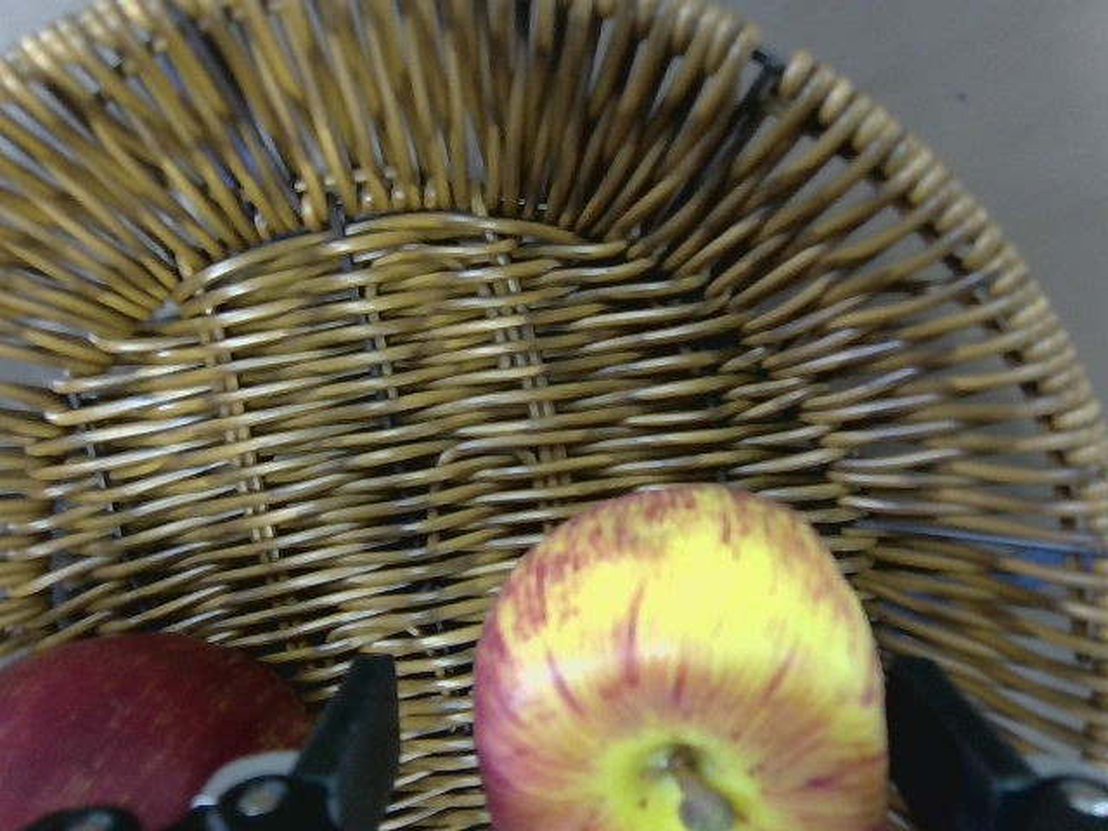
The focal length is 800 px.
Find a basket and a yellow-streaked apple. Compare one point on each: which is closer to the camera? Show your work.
Basket: at (383, 284), depth ≈ 16.6 cm
Yellow-streaked apple: at (679, 674), depth ≈ 10.5 cm
Depths: 10.5 < 16.6
Closer: yellow-streaked apple
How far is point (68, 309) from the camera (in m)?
0.163
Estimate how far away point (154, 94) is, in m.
0.145
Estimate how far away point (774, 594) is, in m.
0.109
